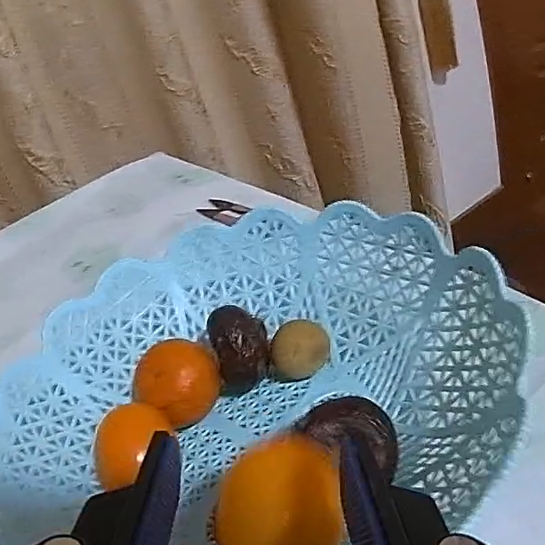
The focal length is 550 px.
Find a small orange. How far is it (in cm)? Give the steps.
Pixel: (179, 376)
Endpoints: (143, 354), (214, 403)
Apparent size = √((214 - 143)² + (403 - 354)²) = 86 px
True size ≈ 3.8 cm
Distance = focal length × true size / apparent size = 550 × 3.8 / 86 = 24.3 cm
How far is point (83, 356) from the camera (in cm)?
25.5
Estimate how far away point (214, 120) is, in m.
0.813
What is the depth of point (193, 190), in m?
0.468
